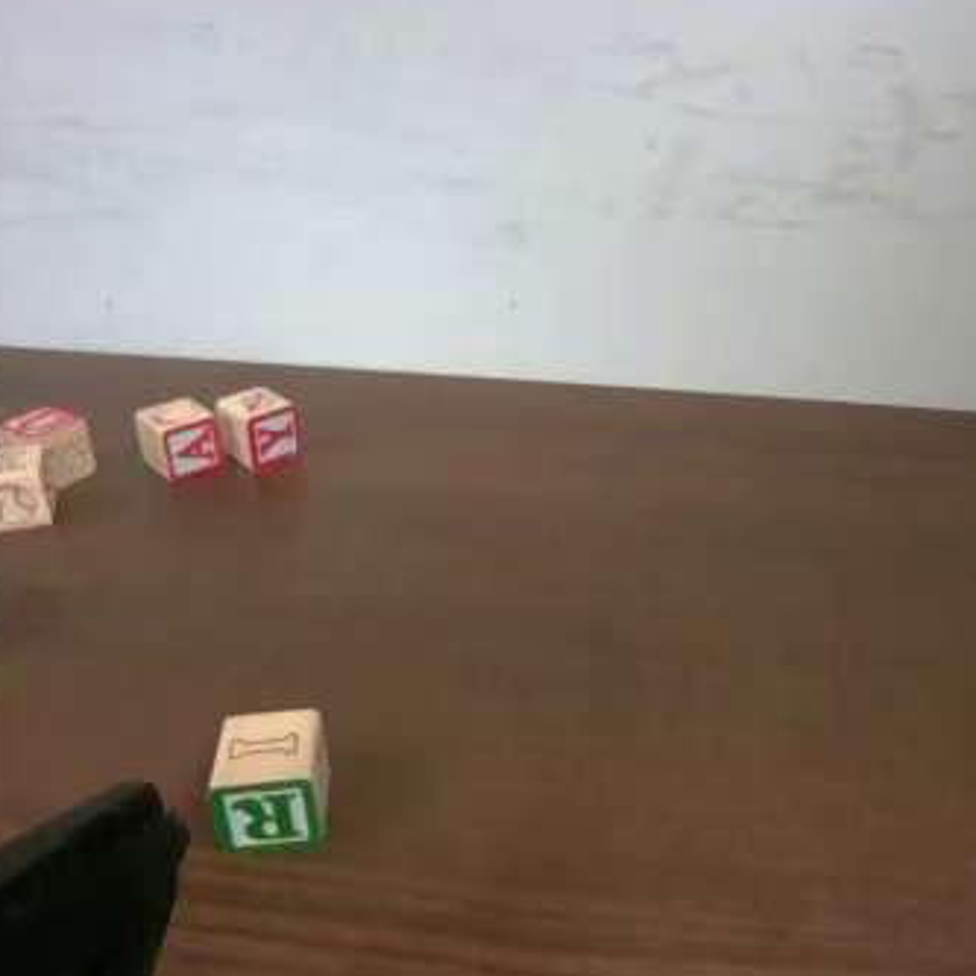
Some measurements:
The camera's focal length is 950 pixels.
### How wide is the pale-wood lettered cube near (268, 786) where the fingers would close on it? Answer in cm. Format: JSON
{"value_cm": 3.2}

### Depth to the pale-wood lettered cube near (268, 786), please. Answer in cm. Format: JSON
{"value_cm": 28.0}

